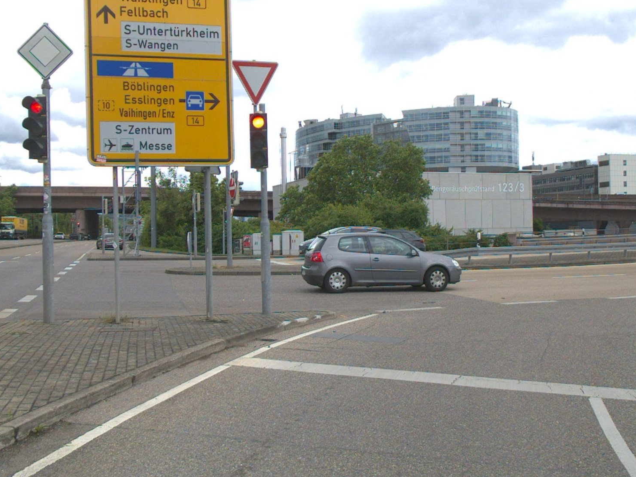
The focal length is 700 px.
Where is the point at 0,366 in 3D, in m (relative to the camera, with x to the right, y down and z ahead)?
(-3.21, 1.23, 7.02)

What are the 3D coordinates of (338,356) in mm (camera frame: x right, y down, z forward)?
(248, 1354, 8376)

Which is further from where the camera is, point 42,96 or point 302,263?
point 302,263

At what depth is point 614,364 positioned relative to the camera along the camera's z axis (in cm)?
811

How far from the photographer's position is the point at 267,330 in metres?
9.98

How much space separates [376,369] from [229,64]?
19.0 ft

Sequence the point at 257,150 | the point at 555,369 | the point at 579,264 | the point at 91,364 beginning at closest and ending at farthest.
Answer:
the point at 91,364 < the point at 555,369 < the point at 257,150 < the point at 579,264

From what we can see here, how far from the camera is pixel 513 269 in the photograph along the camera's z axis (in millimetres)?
25936

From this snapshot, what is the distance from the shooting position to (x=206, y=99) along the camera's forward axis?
11096mm

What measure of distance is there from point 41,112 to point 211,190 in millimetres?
47546

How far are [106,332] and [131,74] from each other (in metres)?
3.83

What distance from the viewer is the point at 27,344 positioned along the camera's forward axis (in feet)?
27.4

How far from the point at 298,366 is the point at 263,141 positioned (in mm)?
4995

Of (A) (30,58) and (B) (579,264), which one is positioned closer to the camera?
(A) (30,58)

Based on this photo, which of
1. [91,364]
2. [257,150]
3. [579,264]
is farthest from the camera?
[579,264]

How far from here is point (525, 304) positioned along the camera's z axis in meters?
14.6

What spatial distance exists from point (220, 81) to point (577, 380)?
6927 millimetres

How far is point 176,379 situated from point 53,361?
1.41 m

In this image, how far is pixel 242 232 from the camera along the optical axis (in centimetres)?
5472

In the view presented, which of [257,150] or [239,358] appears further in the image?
[257,150]

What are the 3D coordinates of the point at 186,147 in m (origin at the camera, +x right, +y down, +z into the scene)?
(-2.08, -1.37, 10.97)

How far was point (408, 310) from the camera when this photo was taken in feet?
45.2

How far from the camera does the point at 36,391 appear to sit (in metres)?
6.00
